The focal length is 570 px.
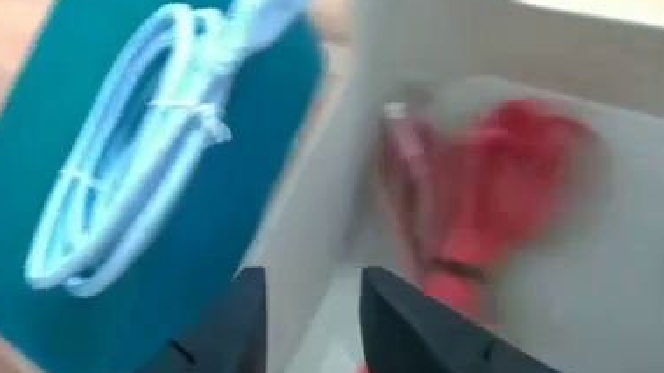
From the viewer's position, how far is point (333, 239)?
0.724 feet

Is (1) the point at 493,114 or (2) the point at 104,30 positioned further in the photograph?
(2) the point at 104,30

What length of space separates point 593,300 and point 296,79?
139 mm

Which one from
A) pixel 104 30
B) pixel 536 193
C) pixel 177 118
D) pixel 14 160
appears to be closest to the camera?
pixel 177 118

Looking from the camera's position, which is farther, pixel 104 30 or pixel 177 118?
pixel 104 30

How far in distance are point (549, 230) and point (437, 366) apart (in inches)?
5.80

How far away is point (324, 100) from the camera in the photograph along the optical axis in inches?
10.26

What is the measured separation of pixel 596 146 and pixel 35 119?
239 mm

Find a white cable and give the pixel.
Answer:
(162, 139)

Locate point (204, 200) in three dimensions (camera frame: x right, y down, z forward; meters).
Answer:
(-0.048, 0.005, 0.209)

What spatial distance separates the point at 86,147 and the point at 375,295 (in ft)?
0.69

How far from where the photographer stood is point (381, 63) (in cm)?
20.2

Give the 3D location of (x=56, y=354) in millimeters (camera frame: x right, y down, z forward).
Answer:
(-101, 62, 198)

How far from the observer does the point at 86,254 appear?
182 mm

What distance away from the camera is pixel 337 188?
0.21 meters

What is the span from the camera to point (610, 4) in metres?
0.22

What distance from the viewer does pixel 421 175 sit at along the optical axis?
0.21m

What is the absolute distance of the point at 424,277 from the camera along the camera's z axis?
0.21 meters

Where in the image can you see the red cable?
(465, 209)
